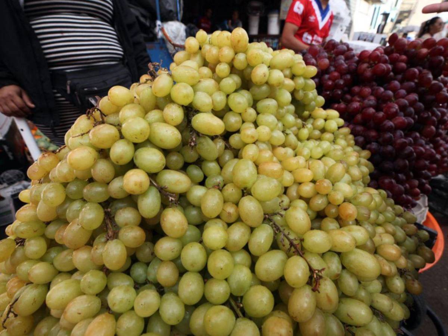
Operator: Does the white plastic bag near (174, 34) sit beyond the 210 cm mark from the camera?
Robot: nope
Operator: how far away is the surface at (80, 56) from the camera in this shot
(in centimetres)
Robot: 76.4 cm
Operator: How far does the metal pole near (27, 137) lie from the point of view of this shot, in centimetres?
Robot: 72.1 cm
